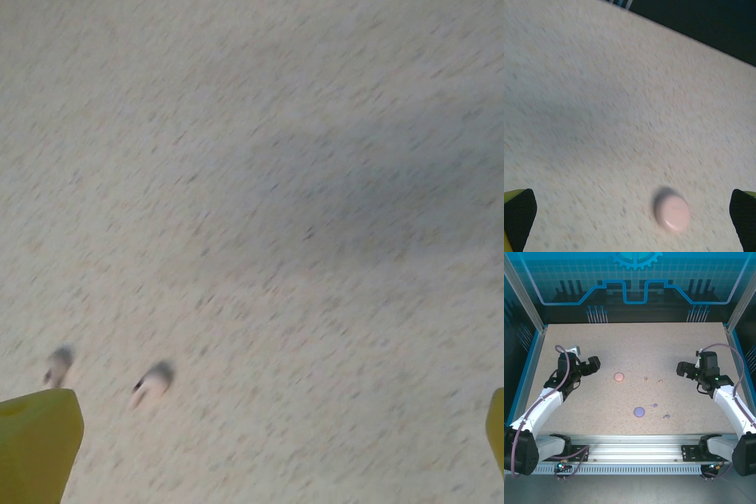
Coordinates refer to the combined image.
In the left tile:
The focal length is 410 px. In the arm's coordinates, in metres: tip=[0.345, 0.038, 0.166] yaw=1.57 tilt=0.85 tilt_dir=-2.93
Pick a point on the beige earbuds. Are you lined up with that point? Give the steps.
Beige earbuds: pixel (58, 364)
Going straight down, the gripper lands at: (344, 410)
Error right in the image ≈ -0.198 m
Error up in the image ≈ 0.030 m
Image right, in the arm's axes = (cos(yaw), sin(yaw)) = (cos(1.57), sin(1.57)) = (0.001, 1.000)
Image up, in the arm's axes = (-sin(yaw), cos(yaw)) = (-1.000, 0.001)
Move = error right · image right + error up · image up = -0.198 · (0.001, 1.000) + 0.030 · (-1.000, 0.001) = (-0.030, -0.198) m
Target = tip + move = (0.345, 0.038) + (-0.030, -0.198) = (0.315, -0.160) m
Distance to move = √((-0.030)² + (-0.198)²) = 0.200 m
Lined up (within 0.02 m)? 0.200 ≥ 0.02, so no
